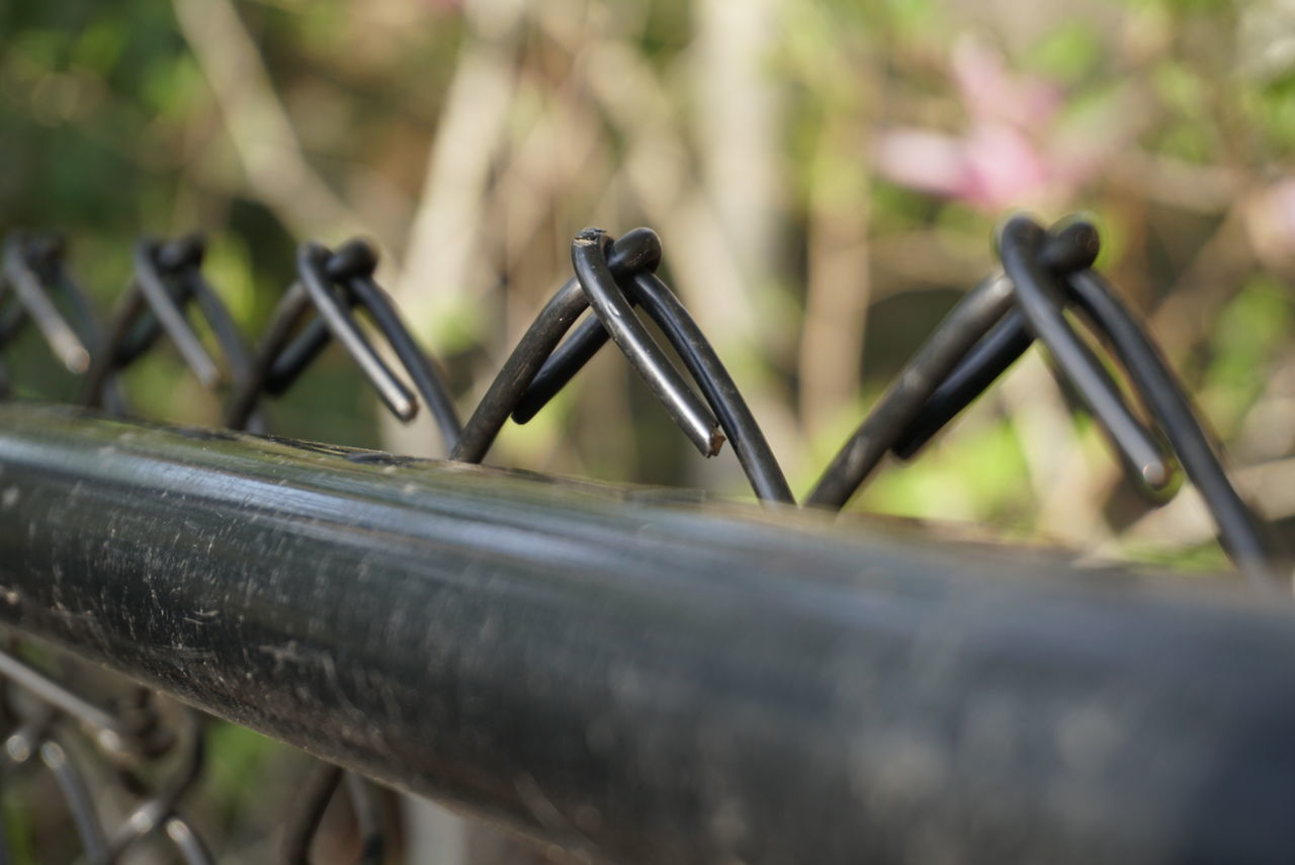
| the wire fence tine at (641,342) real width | 3 millimeters. |
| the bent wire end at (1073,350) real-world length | 30 millimeters. |
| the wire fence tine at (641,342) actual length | 28 millimeters. |
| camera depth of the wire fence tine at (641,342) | 211 millimeters. |
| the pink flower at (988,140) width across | 89 millimeters. |
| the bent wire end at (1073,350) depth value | 188 millimeters. |
